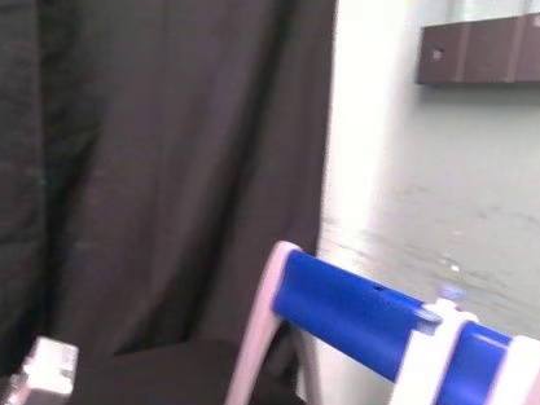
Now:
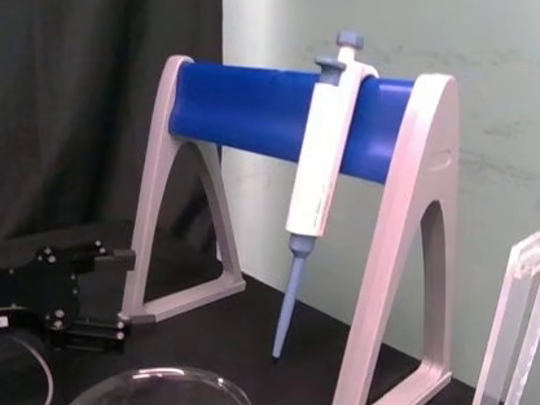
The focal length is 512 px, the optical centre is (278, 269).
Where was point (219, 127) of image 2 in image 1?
[320, 322]
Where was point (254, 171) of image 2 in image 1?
hidden
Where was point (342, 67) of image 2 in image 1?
[439, 321]
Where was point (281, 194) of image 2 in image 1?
hidden
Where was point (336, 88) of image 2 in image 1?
[432, 338]
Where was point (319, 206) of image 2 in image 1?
out of view
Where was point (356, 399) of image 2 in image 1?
out of view
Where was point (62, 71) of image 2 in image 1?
[179, 211]
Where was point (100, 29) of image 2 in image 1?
[215, 176]
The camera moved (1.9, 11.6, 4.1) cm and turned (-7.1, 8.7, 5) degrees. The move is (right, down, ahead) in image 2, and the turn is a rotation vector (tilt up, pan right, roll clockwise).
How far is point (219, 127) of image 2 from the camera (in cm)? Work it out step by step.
Match in image 1: (320, 322)
Lens distortion: small
Corrected for the turn = (320, 322) rotated by (7.1, -8.7, -5) degrees = (244, 258)
Parallax in y = 258 - 127 = 131 px
Pixels from centre = 258 - 269 = -11 px
Depth = (focal length * move down - pixels from centre * move ahead) / parallax = (512 * 11.6 - (-11) * 4.1) / 131 = (5939.2 - (-45.1)) / 131 = 5984.3 / 131 = 45.7 cm
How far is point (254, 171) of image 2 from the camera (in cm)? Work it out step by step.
Match in image 1: hidden, so can't triangulate
Depth by eye ≈ 107.7 cm
